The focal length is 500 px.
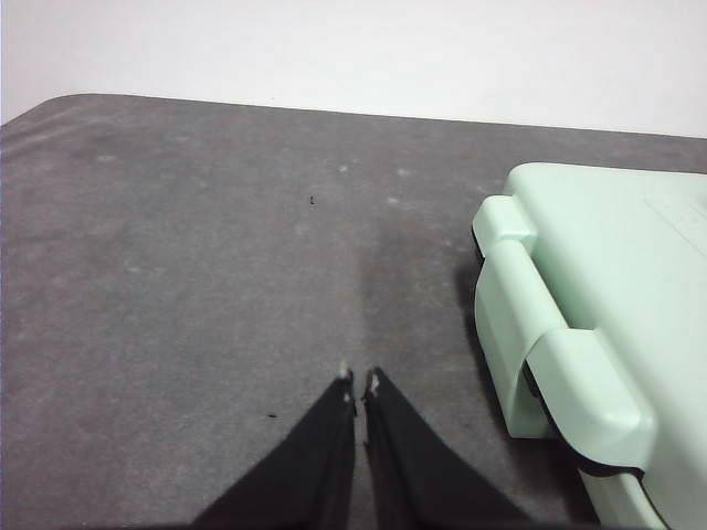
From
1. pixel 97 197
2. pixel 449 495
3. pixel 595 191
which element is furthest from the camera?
pixel 97 197

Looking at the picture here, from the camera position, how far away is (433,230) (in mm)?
432

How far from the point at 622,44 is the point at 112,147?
0.64 metres

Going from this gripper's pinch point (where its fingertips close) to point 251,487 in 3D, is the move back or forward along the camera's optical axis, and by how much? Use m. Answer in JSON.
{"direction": "back", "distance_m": 0.049}

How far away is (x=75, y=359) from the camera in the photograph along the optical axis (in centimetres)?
27.9

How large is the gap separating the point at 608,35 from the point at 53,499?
29.20 inches

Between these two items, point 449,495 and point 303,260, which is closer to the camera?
point 449,495

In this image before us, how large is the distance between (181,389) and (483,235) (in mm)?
189

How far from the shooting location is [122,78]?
65.8 centimetres

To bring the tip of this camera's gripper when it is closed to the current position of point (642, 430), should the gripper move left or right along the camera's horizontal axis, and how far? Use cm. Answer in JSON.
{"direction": "right", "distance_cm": 9.5}

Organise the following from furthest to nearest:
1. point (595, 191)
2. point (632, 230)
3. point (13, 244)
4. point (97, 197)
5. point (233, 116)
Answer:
1. point (233, 116)
2. point (97, 197)
3. point (13, 244)
4. point (595, 191)
5. point (632, 230)

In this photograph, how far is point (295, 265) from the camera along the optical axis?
0.37 meters

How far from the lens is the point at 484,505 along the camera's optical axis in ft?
0.23

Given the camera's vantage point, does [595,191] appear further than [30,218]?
No

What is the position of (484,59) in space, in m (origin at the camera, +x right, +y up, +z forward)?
(0.161, 0.272, 0.662)

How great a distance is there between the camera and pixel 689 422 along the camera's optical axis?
166 millimetres

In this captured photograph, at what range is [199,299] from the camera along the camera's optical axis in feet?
1.08

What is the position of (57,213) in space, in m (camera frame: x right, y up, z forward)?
(-0.244, 0.042, 0.406)

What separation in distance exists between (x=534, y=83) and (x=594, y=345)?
0.57m

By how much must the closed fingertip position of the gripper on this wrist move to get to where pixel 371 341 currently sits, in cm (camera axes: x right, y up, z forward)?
(0.5, -1.7, 18.6)

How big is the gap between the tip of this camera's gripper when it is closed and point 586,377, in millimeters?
107

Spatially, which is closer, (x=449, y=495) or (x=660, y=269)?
(x=449, y=495)

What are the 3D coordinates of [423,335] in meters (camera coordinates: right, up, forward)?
(0.039, -0.044, 0.318)

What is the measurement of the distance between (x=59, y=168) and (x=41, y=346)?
0.841 feet

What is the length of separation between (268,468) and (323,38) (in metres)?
0.65

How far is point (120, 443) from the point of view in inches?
9.40

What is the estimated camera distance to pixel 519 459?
246 millimetres
